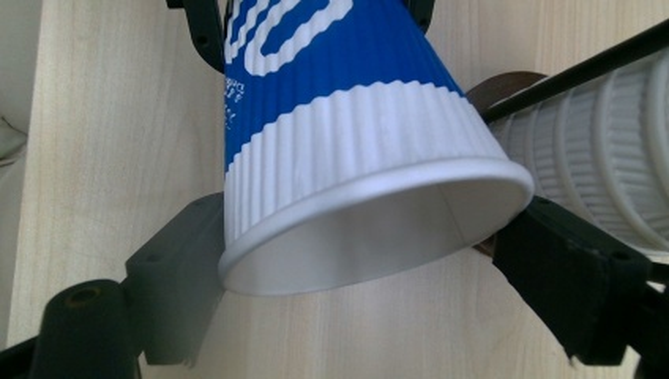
Checking pixel (575,130) against pixel (598,289), the farther from the camera turns out to be pixel (575,130).
From the viewpoint of this photo, pixel (317,247) is 3.9 inches away.
From where the picture was taken, pixel (239,307) is about 6.7 inches away.
Pixel (216,253) has a depth from the camera of 3.0 inches.
The camera is separated from pixel (406,65) by 2.5 inches.
A straight line from pixel (406,65) to pixel (317,247) would be 2.2 inches long.
The distance between the lens and pixel (513,123) is 5.7 inches.
